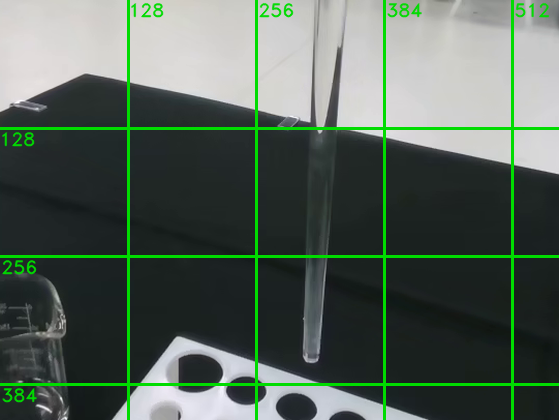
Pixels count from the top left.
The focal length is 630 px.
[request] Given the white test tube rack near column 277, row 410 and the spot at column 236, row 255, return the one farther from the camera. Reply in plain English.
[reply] That's the spot at column 236, row 255.
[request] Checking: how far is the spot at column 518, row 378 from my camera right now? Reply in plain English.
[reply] Looks like 19.2 inches.
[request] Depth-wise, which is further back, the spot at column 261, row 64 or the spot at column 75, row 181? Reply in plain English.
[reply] It's the spot at column 261, row 64.
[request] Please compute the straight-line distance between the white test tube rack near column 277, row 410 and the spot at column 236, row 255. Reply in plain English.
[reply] It's about 10.7 inches.
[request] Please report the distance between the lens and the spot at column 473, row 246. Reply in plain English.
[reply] It's roughly 25.2 inches from the lens.
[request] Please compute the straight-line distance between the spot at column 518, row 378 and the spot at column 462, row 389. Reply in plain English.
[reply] approx 1.9 inches
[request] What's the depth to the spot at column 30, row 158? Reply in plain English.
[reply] Around 28.8 inches.
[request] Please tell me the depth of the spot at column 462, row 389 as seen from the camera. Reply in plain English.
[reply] About 18.7 inches from the camera.
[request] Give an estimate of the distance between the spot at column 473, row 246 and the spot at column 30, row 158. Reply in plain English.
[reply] roughly 19.7 inches
